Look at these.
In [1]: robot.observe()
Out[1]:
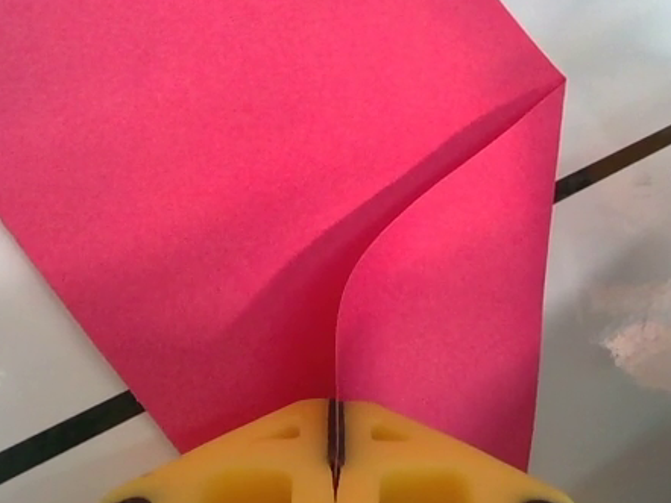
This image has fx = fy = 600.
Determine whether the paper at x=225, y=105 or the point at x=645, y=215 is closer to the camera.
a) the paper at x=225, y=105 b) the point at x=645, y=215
a) the paper at x=225, y=105

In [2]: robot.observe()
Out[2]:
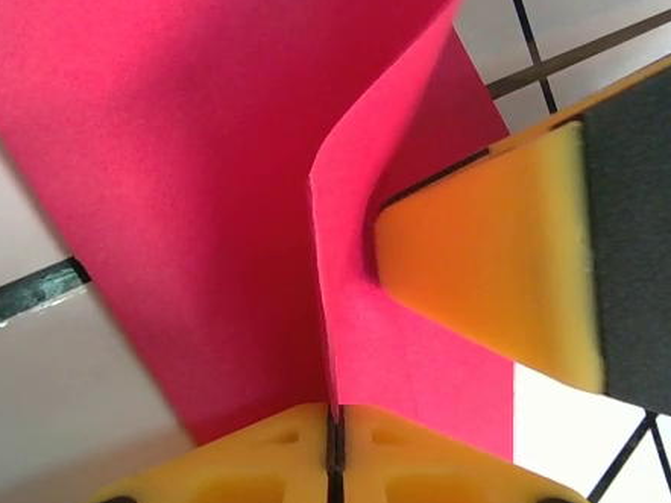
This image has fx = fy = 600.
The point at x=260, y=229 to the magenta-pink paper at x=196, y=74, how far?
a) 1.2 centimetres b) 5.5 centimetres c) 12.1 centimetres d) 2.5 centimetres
d) 2.5 centimetres

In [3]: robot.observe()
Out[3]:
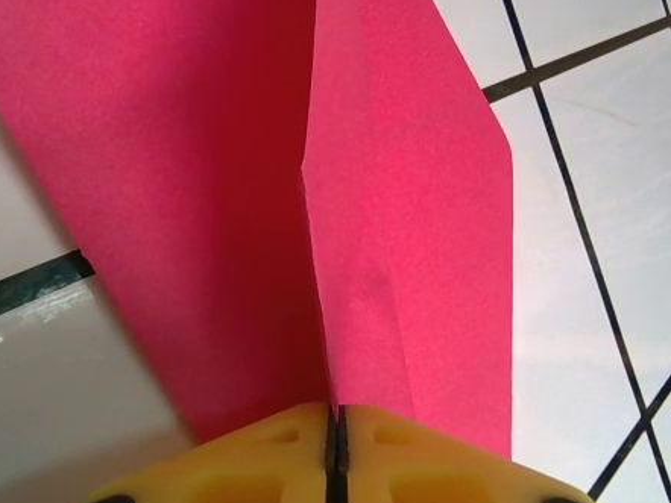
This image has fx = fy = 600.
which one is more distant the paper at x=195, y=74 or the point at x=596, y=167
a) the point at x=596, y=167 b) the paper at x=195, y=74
a) the point at x=596, y=167

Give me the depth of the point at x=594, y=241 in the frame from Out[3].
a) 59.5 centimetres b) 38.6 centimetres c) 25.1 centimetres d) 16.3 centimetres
d) 16.3 centimetres

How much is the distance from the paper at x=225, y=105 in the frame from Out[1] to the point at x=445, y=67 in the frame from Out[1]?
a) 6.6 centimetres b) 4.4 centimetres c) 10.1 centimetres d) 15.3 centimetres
b) 4.4 centimetres

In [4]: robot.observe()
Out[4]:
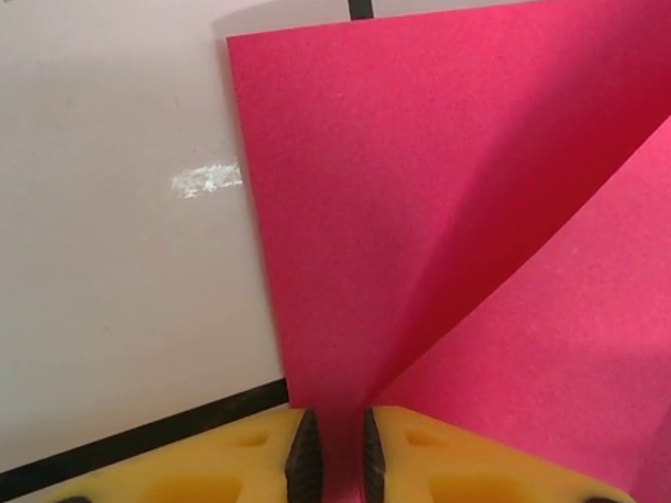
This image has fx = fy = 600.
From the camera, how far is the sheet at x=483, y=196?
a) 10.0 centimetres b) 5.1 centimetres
a) 10.0 centimetres

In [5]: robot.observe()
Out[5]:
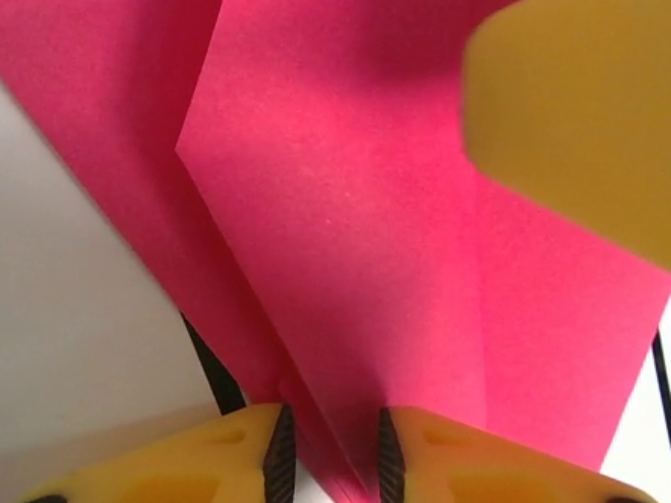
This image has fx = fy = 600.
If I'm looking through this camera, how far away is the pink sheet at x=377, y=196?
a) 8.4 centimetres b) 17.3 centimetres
a) 8.4 centimetres

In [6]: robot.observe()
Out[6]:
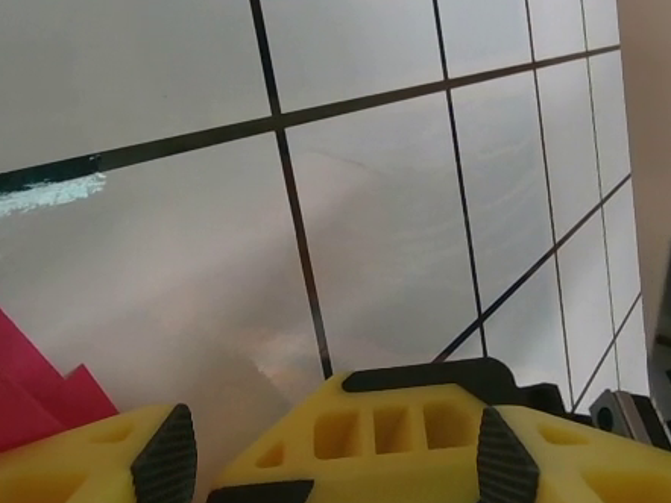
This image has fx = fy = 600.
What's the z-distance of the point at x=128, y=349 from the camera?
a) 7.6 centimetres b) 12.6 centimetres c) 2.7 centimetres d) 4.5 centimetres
b) 12.6 centimetres

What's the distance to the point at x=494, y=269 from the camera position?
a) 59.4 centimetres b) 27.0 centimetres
b) 27.0 centimetres

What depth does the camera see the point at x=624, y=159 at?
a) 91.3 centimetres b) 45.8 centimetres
b) 45.8 centimetres

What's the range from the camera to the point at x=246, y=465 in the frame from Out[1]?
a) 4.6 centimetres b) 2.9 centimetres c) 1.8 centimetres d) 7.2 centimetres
d) 7.2 centimetres

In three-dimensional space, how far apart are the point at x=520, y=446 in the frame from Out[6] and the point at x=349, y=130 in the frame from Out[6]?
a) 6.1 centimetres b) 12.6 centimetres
b) 12.6 centimetres

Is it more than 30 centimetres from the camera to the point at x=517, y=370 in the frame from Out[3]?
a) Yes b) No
b) No

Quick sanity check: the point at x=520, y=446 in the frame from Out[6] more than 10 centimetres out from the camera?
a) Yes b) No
b) No

